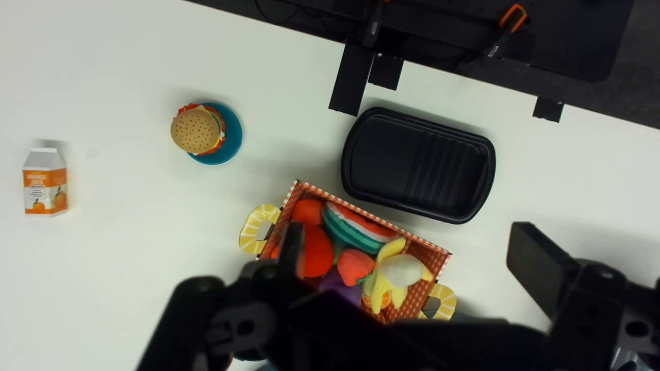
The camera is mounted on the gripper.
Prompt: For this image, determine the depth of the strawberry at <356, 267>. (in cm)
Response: Maybe 54.6 cm.

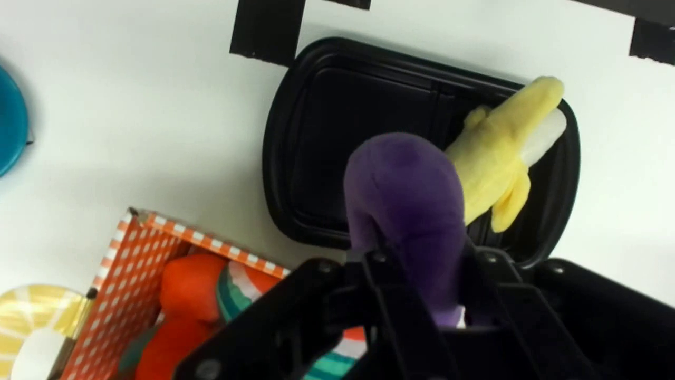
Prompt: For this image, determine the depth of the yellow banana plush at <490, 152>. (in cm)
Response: Maybe 27.0 cm.

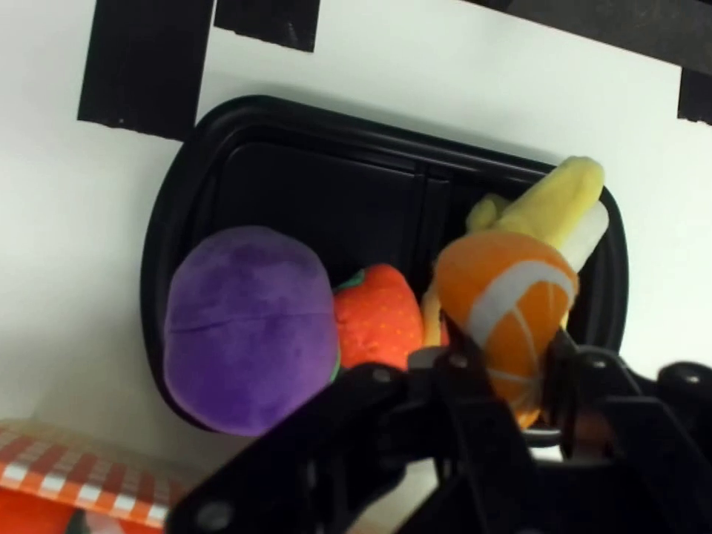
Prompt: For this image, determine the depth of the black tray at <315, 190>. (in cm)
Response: Maybe 28.5 cm.

